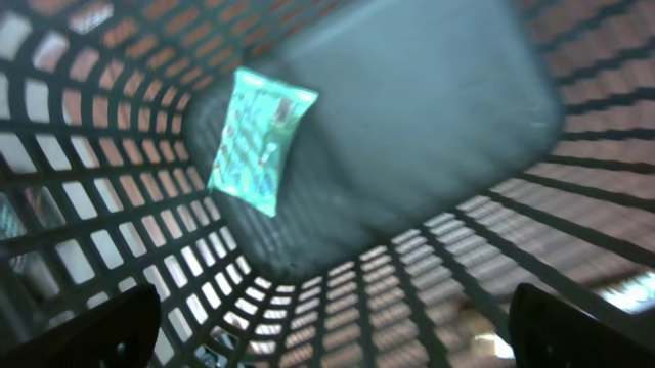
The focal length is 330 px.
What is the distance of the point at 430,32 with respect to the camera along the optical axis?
343 millimetres

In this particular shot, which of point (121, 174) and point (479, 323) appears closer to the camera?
point (479, 323)

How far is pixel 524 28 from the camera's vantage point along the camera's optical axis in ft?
1.06

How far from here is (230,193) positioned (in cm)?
34.3

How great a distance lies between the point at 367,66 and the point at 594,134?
213 millimetres

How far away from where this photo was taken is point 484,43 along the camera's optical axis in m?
0.34

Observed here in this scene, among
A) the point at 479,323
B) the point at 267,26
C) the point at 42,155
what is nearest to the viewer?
the point at 479,323

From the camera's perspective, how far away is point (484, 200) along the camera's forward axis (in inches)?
12.40

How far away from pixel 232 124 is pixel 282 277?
0.17 meters

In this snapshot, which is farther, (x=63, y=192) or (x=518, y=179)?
(x=518, y=179)

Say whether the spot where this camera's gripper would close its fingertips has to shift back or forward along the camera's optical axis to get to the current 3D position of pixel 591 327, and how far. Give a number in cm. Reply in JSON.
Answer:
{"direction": "back", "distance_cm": 2.8}

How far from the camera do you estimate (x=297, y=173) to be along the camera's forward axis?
36.2 centimetres

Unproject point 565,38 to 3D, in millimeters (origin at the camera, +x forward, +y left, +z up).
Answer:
(287, -206, 128)

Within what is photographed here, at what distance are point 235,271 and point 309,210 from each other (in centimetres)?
9.8

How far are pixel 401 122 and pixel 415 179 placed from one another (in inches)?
2.44

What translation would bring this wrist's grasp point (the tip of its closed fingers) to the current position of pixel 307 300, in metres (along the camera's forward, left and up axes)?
(0.219, 0.020, -0.075)

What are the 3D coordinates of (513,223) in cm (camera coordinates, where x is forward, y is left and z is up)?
(24.8, -13.8, -2.9)

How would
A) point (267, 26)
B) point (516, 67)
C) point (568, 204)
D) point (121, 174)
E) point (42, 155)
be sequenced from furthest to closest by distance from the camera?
point (516, 67)
point (267, 26)
point (121, 174)
point (568, 204)
point (42, 155)

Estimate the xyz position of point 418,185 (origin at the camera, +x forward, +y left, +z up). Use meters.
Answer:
(0.351, -0.094, 0.000)

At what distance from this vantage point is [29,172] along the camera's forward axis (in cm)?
19.0

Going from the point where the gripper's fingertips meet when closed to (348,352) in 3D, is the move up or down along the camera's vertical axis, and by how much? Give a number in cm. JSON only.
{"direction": "down", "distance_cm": 7.2}

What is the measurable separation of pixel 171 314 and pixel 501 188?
30.4cm

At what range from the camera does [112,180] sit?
244 mm

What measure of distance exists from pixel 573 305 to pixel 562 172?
0.547 ft

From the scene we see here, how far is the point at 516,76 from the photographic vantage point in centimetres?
33.6

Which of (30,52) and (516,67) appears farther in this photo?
(516,67)

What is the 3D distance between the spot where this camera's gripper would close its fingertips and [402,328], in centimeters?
13.0
